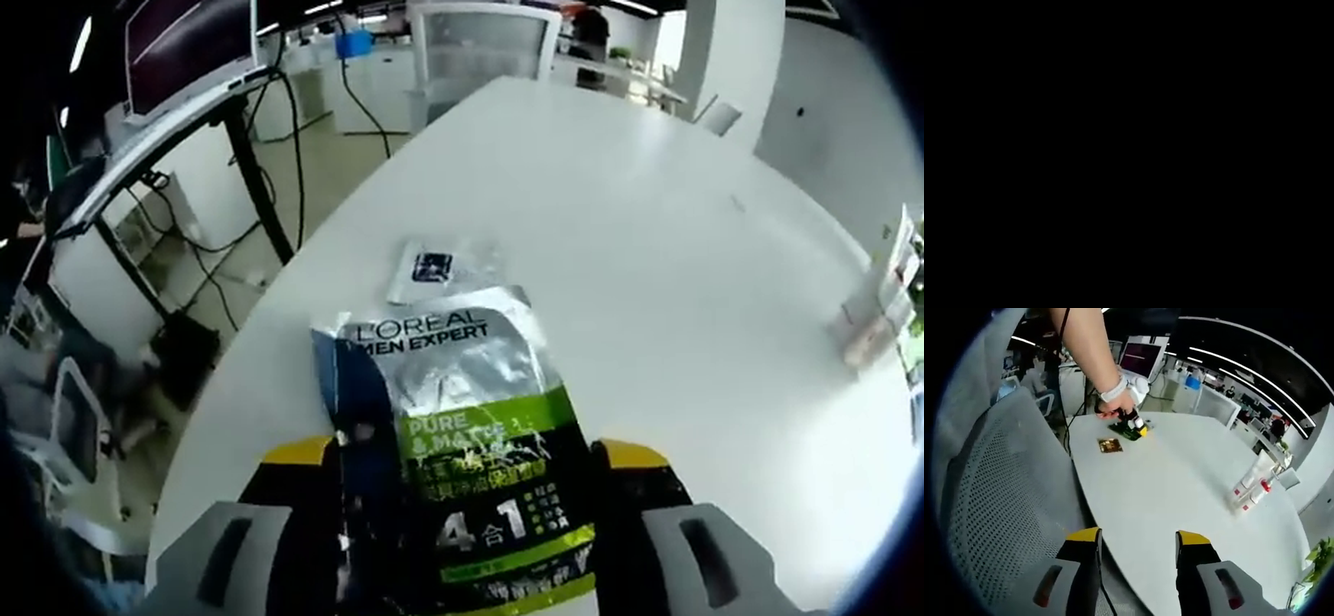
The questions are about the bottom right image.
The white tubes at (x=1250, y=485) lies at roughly 11 inches from the camera.
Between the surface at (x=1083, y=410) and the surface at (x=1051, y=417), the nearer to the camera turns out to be the surface at (x=1051, y=417).
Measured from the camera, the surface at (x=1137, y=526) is 10 inches away.
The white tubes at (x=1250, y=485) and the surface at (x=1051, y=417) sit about 72 inches from each other.
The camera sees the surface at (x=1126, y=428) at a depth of 17 inches.
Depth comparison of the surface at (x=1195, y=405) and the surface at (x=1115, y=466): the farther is the surface at (x=1195, y=405).
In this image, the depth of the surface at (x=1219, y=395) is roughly 35 inches.
